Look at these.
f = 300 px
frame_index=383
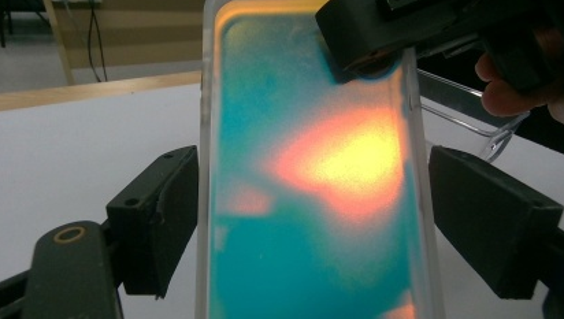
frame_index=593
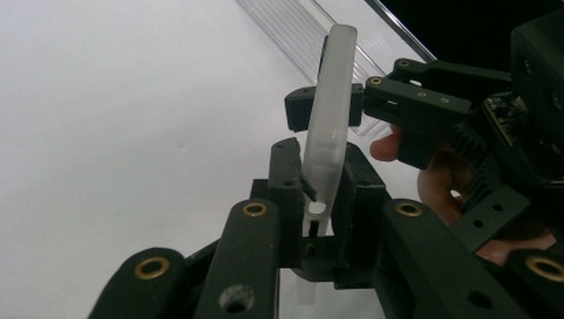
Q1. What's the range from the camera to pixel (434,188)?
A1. around 17.5 cm

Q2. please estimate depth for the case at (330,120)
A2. around 8.5 cm

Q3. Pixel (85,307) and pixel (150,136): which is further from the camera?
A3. pixel (150,136)

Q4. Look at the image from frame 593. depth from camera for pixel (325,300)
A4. around 23.1 cm

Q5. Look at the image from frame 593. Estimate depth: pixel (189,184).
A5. around 23.4 cm

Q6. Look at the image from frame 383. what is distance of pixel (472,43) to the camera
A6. around 12.5 cm

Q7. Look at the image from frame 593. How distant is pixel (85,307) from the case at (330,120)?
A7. around 18.7 cm

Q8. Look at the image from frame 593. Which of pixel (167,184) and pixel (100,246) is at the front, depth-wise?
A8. pixel (100,246)

